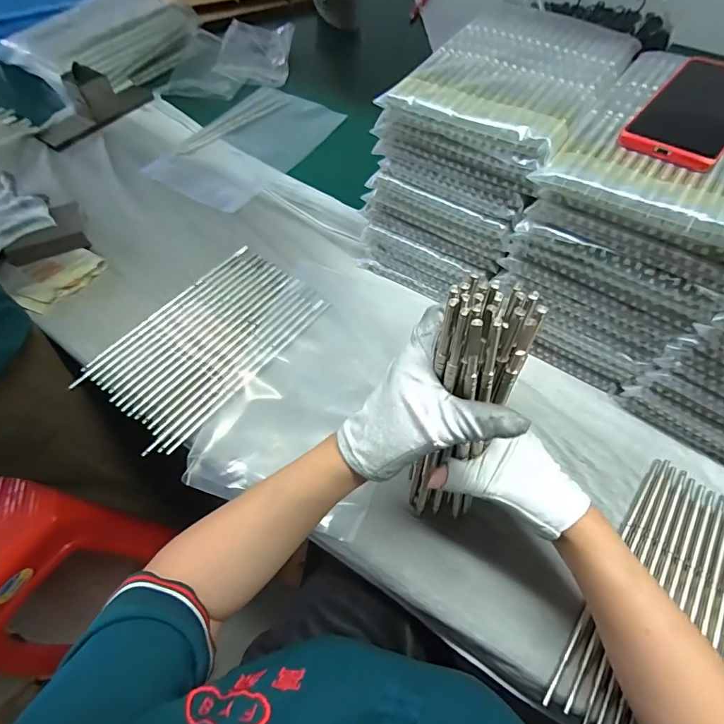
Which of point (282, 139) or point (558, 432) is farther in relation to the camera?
point (282, 139)

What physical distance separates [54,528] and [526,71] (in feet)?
2.985

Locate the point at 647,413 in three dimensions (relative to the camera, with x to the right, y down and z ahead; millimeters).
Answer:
(319, 58, 471)

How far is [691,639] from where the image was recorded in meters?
0.261

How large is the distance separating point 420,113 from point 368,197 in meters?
0.142

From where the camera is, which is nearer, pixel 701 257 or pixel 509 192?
pixel 701 257

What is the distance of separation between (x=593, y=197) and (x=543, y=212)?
0.152 feet

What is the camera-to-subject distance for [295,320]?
1.768 ft

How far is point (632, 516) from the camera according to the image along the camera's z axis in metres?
0.409

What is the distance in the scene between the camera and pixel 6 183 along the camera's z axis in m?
0.638

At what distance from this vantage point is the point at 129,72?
0.825 m

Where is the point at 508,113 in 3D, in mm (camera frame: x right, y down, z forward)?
(133, -226, 395)

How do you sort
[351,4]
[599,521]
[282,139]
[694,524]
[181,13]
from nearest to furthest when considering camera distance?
[599,521] → [694,524] → [282,139] → [181,13] → [351,4]

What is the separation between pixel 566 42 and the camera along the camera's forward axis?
1.573 ft

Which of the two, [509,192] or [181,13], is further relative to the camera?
[181,13]

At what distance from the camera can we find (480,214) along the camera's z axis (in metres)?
0.455

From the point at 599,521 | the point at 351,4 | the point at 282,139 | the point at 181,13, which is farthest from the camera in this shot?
the point at 351,4

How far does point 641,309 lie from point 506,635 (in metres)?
0.321

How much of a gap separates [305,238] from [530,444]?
0.453 metres

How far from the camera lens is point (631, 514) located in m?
0.411

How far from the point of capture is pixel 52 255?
0.591m

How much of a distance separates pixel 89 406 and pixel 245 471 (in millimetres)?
359

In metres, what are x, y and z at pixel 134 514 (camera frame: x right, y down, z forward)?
(-0.420, 0.282, 0.767)
